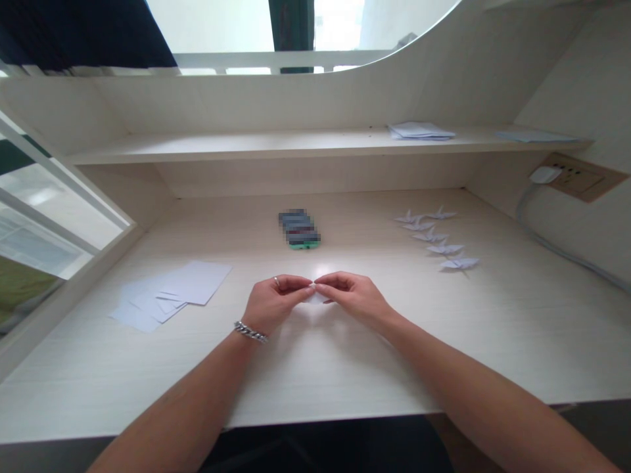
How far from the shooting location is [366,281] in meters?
0.30

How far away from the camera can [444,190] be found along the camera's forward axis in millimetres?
701

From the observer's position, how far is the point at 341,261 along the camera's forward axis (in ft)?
1.47

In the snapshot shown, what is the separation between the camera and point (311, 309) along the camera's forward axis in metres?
0.35

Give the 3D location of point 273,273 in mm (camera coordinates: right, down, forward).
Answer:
(-87, 100, 421)

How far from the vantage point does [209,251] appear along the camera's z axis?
470 mm

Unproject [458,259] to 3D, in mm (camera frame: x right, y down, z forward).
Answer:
(293, 63, 433)

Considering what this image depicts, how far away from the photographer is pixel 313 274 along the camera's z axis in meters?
0.41

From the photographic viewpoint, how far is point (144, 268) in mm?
420

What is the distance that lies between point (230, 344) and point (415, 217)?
537mm

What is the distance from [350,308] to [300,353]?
123mm

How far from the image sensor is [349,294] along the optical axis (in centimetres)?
28.9

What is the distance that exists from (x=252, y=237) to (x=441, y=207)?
0.54 m

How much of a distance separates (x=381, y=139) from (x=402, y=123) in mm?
161

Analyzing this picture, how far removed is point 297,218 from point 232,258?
20.7 centimetres

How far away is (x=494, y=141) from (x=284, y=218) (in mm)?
488

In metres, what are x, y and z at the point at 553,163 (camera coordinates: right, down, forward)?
(0.522, -0.214, 0.470)

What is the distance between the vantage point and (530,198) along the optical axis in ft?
1.69
